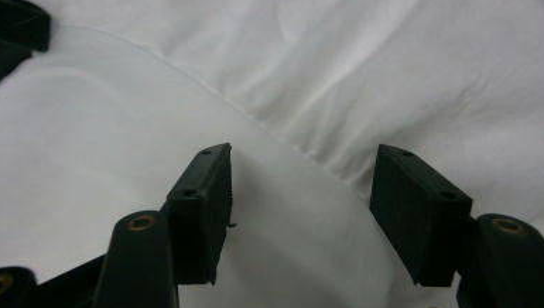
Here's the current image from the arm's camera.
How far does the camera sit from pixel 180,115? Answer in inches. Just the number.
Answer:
6.4
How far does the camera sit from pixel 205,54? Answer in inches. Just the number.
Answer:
6.7
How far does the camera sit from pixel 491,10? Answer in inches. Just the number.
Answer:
5.7
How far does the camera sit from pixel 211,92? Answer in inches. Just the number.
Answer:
6.5
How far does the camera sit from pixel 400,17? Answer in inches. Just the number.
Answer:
5.6
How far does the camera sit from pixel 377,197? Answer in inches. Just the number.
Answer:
4.5
